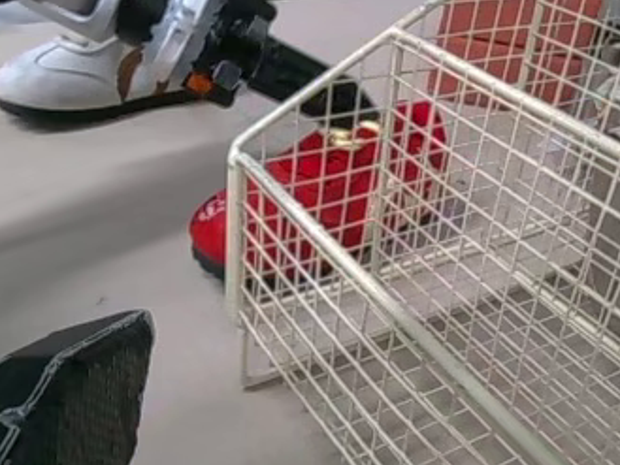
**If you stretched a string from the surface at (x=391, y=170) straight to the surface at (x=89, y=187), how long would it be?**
17.7 cm

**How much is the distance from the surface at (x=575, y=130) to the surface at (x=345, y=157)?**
14.3 cm

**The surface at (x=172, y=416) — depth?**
28.2 cm

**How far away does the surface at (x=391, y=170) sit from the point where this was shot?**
32.9 cm

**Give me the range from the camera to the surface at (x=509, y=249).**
37.8 cm

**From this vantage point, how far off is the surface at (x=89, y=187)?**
41.2 cm

